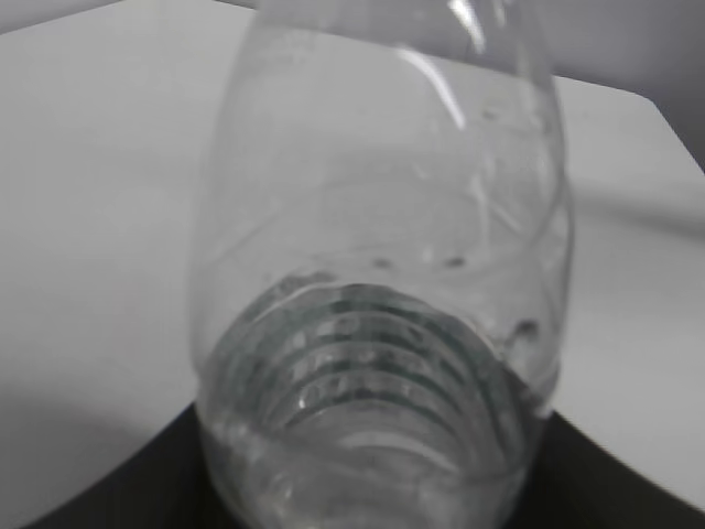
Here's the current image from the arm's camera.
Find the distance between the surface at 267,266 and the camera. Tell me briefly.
The surface at 267,266 is at a depth of 9.9 inches.

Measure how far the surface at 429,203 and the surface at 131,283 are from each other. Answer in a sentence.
The direct distance between the surface at 429,203 and the surface at 131,283 works out to 6.9 inches.

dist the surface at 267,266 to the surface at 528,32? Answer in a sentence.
The vector from the surface at 267,266 to the surface at 528,32 has a length of 18.9 inches.

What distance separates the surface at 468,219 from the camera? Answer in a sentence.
The surface at 468,219 has a depth from the camera of 12.5 inches.

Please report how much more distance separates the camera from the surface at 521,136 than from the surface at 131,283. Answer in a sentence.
The difference in camera distance, the surface at 521,136 minus the surface at 131,283, is 8.1 inches.

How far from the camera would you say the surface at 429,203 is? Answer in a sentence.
The range from the camera to the surface at 429,203 is 12.8 inches.

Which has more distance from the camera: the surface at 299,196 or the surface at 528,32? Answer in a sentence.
Between the surface at 528,32 and the surface at 299,196, the object deeper in the scene is the surface at 528,32.

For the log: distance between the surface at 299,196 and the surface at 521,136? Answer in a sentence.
The distance separating the surface at 299,196 and the surface at 521,136 is roughly 8.5 inches.

